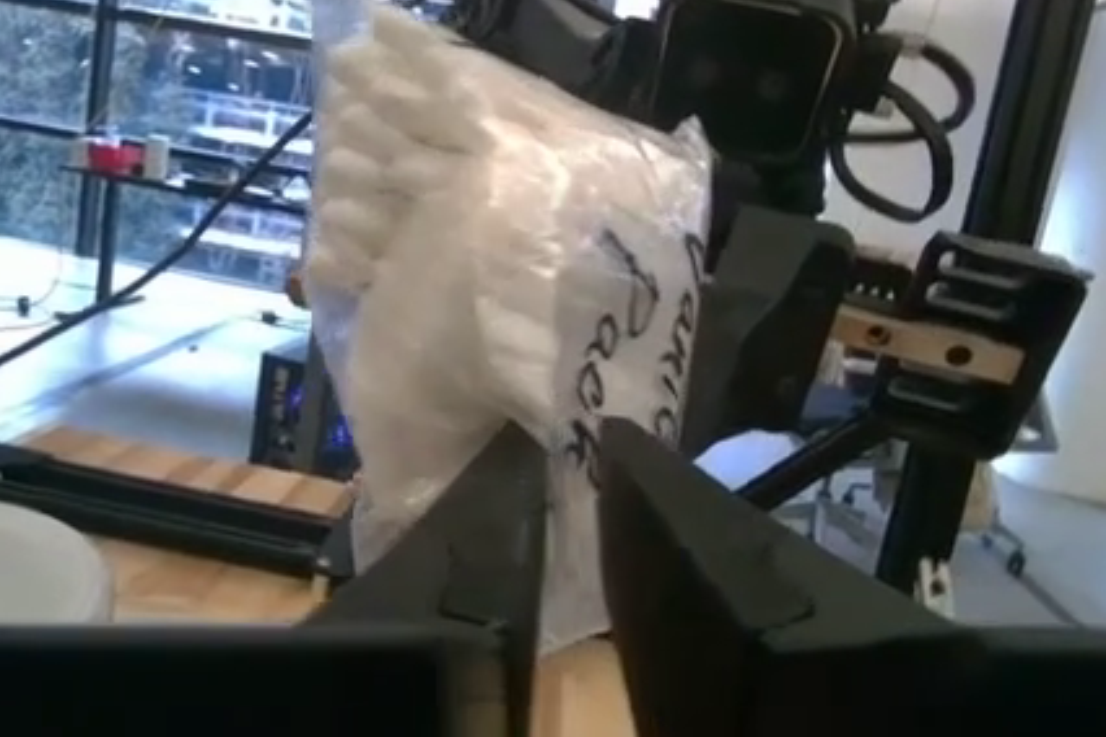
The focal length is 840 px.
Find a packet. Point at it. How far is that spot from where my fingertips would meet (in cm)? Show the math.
Where the fingertips would meet: at (582, 456), depth ~ 11.0 cm
Packet: at (473, 224), depth ~ 11.4 cm
Forward = object depth - fingertip depth = 11.4 - 11.0 = 0.4 cm
Right of the fingertips ~ -1.4 cm
Down from the fingertips ~ -3.1 cm
Total distance = sqrt(forward**2 + right**2 + down**2) = sqrt(0.4**2 + (-1.4)**2 + (-3.1)**2) = 3.4 cm
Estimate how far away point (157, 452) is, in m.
0.815
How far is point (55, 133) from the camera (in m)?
4.702
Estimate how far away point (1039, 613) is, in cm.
270.3
